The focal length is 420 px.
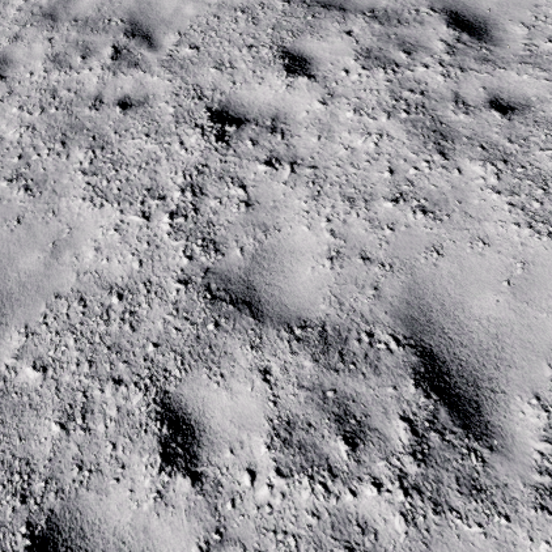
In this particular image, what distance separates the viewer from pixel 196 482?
283 cm

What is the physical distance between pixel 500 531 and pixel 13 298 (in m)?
4.33

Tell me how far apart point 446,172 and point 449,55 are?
166 centimetres

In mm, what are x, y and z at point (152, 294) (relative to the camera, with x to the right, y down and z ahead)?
(-1039, 180, 3753)

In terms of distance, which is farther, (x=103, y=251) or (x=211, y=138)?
(x=211, y=138)

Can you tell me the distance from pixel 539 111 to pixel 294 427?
3631 millimetres

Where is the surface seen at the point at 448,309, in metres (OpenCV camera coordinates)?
(1.30, 0.25, 3.01)

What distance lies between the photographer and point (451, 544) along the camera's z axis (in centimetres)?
225

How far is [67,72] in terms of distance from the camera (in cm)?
589

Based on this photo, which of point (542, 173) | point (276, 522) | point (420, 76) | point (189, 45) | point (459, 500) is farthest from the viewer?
point (189, 45)

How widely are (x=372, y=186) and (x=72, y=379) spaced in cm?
300

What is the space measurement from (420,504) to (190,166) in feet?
12.1

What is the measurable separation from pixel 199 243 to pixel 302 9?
3572 millimetres

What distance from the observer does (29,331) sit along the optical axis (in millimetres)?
3869

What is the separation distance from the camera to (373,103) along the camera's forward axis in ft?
14.3

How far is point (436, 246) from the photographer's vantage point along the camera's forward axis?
3.31 metres

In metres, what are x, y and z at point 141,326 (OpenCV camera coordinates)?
(-1.09, 0.43, 3.61)

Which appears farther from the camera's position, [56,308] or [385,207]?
[56,308]

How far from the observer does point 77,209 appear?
14.9ft

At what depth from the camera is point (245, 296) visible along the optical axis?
11.5 feet

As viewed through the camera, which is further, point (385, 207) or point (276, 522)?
point (385, 207)

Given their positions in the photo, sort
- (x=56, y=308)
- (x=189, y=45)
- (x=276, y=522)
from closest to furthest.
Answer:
(x=276, y=522) → (x=56, y=308) → (x=189, y=45)

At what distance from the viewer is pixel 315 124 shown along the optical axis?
14.4 feet
